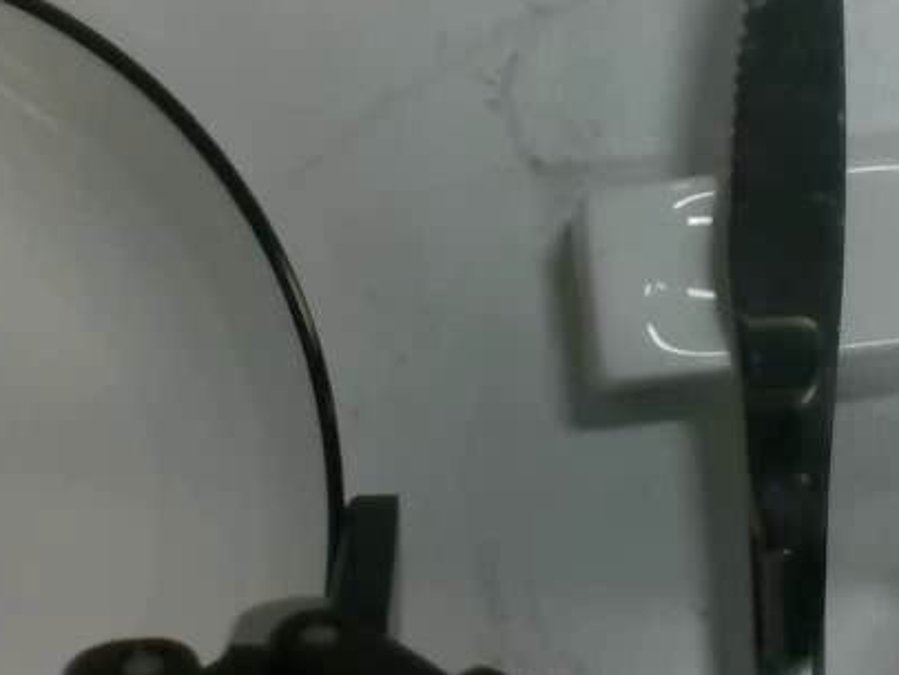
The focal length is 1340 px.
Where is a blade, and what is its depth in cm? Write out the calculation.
Location: (787, 142)
Edge pixels: (728, 257), (841, 260)
Apparent size = √((841 - 728)² + (260 - 257)²) = 113 px
True size ≈ 1.6 cm
Depth = focal length × true size / apparent size = 1340 × 1.6 / 113 = 19.0 cm
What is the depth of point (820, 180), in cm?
20.1
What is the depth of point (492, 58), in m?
0.224
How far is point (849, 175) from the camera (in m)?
0.204
